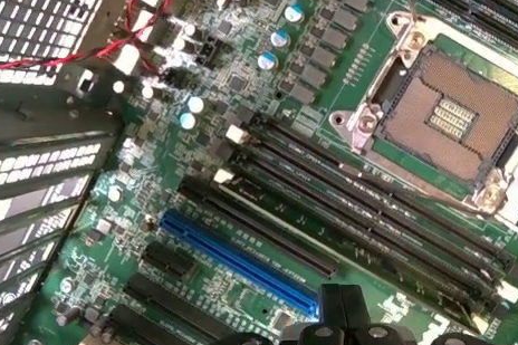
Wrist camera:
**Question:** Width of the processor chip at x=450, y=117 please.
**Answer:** 5.7 cm.

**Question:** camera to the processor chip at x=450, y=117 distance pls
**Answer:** 21.5 cm.

